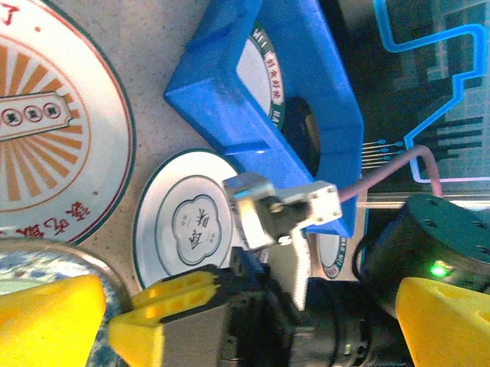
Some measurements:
The white green-rimmed plate at (186, 231) lies to the gripper's left.
Projected onto the approach axis, the distance from the fingertips to the white green-rimmed plate at (186, 231) comes to 7 in.
